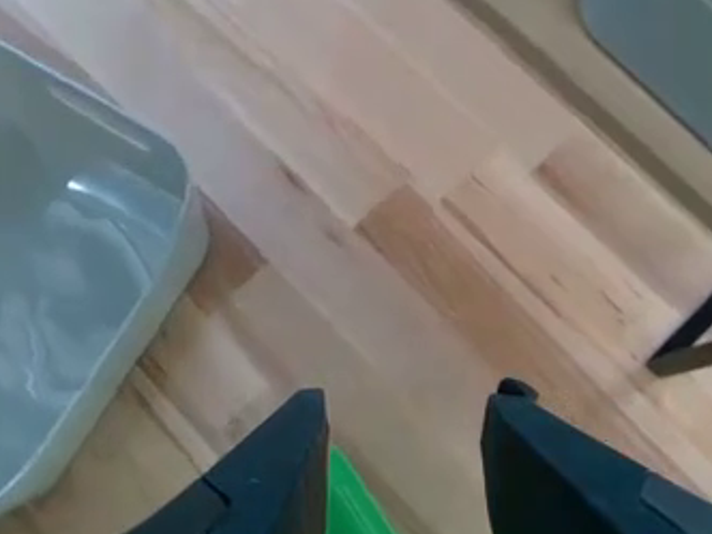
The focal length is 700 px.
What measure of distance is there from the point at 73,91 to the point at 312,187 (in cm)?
12.9

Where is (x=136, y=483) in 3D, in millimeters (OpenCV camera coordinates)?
(-111, 109, 345)

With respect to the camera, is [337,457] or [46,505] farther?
[46,505]

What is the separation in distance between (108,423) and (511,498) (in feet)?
1.000

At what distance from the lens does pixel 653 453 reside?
0.351m

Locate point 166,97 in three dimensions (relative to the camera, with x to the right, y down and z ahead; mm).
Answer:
(-108, -96, 397)

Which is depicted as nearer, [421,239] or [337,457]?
[337,457]

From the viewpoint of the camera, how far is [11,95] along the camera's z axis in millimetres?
342

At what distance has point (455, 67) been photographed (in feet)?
1.318

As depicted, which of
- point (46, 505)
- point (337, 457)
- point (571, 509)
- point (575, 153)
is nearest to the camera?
point (571, 509)

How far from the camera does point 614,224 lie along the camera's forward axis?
380 mm

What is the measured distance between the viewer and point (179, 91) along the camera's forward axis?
0.398 meters

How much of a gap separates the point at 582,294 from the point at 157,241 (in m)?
0.227

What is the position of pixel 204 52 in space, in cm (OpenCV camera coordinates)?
(-8.7, -12.3, 40.4)

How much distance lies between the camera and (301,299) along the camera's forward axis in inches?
14.51

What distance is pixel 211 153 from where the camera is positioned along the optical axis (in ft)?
1.276

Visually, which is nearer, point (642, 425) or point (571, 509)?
point (571, 509)

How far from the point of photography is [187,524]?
0.063 meters

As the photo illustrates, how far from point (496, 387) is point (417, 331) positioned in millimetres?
50

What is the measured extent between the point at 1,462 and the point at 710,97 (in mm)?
349

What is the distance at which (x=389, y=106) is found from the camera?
0.396m

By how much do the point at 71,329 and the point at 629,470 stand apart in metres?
0.336

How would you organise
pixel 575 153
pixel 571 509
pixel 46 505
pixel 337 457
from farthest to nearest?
1. pixel 575 153
2. pixel 46 505
3. pixel 337 457
4. pixel 571 509
